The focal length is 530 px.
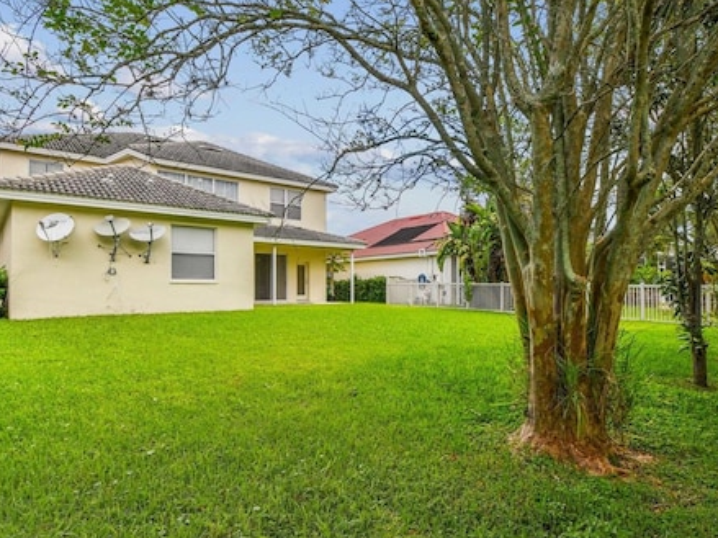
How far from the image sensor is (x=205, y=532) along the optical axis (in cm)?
299

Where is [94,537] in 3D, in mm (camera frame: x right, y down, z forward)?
(-1429, 1454, 2937)

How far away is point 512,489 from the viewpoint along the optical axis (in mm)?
3501

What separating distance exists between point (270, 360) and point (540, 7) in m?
5.91

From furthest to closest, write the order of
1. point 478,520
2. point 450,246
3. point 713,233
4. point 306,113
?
point 450,246
point 713,233
point 306,113
point 478,520

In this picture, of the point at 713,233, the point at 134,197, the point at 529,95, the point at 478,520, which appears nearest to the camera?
the point at 478,520

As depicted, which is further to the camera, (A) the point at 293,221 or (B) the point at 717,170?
(A) the point at 293,221

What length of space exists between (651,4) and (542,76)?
1451 millimetres

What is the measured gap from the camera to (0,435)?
4613 mm

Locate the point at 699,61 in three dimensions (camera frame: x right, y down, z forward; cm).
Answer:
(252, -154, 380)

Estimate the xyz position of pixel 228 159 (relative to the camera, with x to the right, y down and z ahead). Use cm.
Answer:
(-548, -462, 2279)

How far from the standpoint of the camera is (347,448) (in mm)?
4320

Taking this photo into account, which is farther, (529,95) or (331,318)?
(331,318)

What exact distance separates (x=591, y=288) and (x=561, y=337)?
1.68 feet

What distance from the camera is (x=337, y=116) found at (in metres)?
4.68

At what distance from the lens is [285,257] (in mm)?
21071

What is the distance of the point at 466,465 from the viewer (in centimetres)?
396

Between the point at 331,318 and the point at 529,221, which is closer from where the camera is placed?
the point at 529,221

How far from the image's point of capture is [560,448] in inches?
159

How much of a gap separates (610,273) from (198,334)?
851 cm

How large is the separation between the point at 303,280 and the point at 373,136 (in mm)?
17408

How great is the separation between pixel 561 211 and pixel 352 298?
62.4 feet

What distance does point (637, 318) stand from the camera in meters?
16.5
